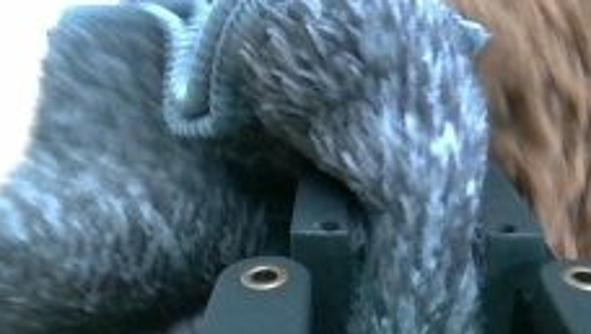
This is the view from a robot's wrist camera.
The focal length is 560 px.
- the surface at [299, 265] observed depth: 7.5 cm
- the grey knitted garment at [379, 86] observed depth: 8.4 cm
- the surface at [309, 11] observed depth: 8.5 cm
